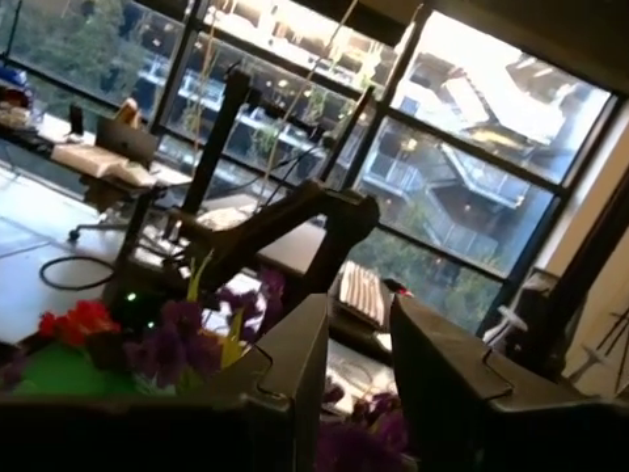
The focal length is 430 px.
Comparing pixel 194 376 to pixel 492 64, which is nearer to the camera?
pixel 194 376

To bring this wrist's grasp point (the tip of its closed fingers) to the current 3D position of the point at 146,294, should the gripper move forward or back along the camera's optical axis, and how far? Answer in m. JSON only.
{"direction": "forward", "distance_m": 0.476}

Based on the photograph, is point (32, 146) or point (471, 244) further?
point (471, 244)

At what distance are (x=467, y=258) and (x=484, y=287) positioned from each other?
0.952 feet

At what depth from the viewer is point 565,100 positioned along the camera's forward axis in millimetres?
3106

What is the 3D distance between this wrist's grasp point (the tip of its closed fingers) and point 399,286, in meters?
1.532

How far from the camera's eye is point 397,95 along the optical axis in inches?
125.18

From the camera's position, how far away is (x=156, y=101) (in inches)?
125.52

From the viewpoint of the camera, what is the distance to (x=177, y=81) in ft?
10.346

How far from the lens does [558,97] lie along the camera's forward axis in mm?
3104

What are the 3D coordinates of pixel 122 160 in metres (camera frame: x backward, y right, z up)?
(-2.042, -0.919, 0.361)

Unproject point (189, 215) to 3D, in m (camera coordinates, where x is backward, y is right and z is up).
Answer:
(-1.127, -0.330, 0.053)

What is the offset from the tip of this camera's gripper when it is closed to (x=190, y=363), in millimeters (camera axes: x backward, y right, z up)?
(-167, -92, -63)

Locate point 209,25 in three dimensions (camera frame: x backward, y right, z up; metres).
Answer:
(-3.046, -0.754, 1.506)

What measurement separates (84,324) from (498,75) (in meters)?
3.256

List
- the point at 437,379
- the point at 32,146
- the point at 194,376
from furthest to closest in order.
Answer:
1. the point at 32,146
2. the point at 194,376
3. the point at 437,379

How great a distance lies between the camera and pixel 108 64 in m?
3.129

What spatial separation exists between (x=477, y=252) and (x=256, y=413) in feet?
11.987

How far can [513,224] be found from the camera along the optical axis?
3.375 m

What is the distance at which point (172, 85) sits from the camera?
315.7cm

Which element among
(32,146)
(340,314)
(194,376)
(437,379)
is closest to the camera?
(437,379)

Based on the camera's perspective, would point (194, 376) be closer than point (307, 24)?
Yes

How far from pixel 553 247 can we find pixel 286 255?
2.847 metres

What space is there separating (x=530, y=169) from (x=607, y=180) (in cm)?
51.9

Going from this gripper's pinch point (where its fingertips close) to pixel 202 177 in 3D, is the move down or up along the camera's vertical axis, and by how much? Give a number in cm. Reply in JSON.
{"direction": "up", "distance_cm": 17.5}

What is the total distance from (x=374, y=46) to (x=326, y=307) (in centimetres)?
327.7

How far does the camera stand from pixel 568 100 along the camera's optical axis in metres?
3.104
